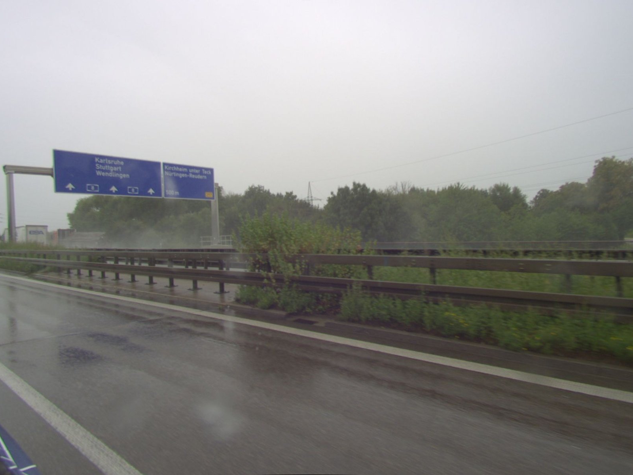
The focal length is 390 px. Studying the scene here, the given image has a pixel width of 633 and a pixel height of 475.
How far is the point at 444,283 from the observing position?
657 cm

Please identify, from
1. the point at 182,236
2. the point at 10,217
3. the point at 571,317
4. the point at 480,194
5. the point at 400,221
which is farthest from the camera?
the point at 182,236

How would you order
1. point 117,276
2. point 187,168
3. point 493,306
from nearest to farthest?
point 493,306 → point 117,276 → point 187,168

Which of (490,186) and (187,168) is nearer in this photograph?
(187,168)

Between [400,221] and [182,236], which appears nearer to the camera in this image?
[400,221]

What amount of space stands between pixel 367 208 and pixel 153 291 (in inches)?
1640

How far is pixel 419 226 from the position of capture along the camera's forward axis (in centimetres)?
5549

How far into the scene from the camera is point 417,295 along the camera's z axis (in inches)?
251

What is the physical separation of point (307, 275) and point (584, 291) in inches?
199

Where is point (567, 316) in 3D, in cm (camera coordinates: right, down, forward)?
(320, 98, 509)

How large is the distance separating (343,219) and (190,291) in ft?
134

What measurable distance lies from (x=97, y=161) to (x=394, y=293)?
125 ft

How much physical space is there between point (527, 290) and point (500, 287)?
37 cm

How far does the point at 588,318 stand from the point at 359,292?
3298 millimetres

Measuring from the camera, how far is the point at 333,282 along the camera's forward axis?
7.55m

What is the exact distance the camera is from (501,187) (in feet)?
260

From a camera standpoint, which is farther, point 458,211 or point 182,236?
point 182,236

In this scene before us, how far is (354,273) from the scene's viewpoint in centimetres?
916

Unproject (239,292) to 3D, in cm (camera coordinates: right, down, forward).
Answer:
(-201, 139, 1032)

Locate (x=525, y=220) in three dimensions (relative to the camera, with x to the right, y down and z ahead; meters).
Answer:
(32.26, -2.54, 61.49)

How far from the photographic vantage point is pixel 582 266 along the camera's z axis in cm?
523

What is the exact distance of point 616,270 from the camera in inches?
195

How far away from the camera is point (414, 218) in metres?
55.9
